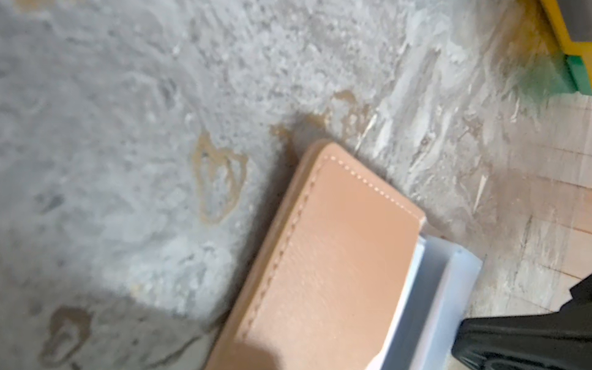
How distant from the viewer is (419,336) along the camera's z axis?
140 mm

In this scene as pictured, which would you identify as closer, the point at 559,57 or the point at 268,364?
the point at 268,364

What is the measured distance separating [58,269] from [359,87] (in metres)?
0.077

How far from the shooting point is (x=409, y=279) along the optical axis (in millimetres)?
137

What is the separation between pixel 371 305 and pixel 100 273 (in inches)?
3.02

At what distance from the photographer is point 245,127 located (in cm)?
7.9

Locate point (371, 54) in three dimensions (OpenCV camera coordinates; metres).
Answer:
(0.019, -0.031, 0.107)

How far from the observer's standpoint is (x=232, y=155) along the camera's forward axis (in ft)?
0.256

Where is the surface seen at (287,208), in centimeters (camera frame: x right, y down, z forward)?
(-0.2, 0.5, 8.9)

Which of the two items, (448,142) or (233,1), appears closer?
(233,1)

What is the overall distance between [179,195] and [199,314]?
0.025 meters

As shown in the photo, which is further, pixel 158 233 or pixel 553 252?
pixel 553 252

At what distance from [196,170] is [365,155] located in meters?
0.057

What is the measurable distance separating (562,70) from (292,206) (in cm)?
29.2

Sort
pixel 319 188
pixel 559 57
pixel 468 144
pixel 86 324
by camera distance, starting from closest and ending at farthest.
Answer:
pixel 86 324, pixel 319 188, pixel 468 144, pixel 559 57

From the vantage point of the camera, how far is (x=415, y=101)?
132mm

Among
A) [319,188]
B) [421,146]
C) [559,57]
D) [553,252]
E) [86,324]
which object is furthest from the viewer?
[553,252]

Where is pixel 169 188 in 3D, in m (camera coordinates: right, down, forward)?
(-0.022, 0.000, 0.069)

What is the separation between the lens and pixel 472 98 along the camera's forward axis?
172 millimetres

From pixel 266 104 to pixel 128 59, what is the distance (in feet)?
0.098

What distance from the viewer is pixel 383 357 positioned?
133 mm

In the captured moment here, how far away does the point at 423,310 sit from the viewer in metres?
0.141

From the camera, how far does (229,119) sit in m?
0.075
